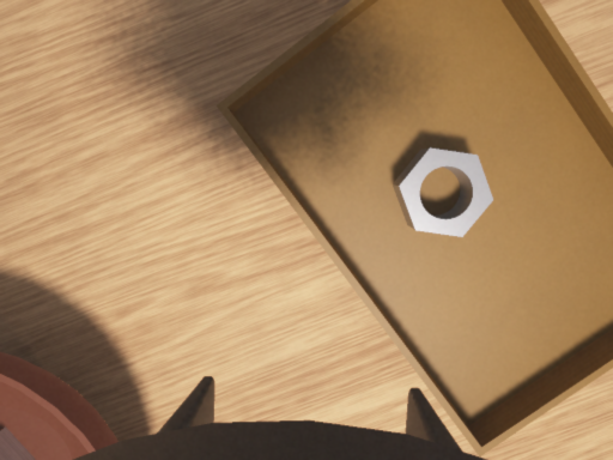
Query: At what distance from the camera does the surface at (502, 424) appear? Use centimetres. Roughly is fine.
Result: 25
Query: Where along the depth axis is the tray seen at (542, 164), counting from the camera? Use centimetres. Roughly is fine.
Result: 25
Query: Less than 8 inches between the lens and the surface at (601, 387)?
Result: No.
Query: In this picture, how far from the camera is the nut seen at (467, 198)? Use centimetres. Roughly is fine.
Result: 24
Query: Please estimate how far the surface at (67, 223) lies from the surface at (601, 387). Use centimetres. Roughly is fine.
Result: 30
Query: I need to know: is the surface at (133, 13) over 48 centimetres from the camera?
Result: No.
